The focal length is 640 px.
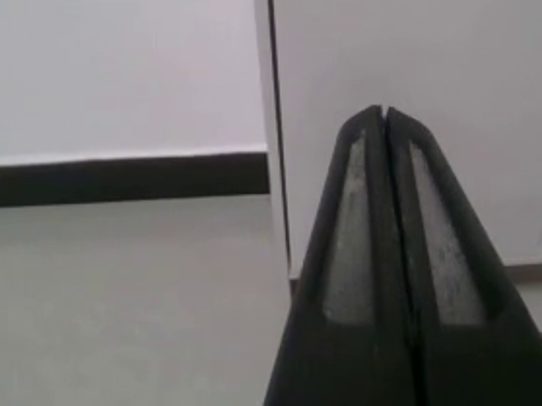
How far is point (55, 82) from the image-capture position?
680mm

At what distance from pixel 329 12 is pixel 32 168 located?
1.562ft

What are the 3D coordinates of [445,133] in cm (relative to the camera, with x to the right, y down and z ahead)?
(12.7, -5.1, 44.9)

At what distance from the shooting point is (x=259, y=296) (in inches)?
27.44

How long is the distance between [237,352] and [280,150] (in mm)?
276

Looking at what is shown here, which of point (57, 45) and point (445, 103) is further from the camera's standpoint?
point (57, 45)

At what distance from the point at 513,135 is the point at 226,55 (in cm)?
32.3

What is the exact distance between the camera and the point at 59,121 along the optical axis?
2.336 ft

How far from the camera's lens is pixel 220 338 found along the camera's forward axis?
66.6 cm

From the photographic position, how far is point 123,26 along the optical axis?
2.090ft

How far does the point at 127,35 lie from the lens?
2.112 feet

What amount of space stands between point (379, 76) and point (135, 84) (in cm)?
34.6

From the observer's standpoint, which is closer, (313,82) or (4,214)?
(313,82)

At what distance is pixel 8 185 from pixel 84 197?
8.3 centimetres

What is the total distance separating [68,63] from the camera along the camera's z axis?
666 mm

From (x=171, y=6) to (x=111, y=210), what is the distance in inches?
10.76

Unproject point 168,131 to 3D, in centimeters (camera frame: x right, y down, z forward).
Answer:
(-11.3, -8.2, 72.4)

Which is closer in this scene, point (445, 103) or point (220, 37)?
point (445, 103)

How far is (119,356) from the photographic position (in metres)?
0.66

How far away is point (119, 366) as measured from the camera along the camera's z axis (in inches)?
25.73

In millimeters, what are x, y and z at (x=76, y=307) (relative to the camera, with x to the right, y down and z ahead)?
(-202, 109, 700)
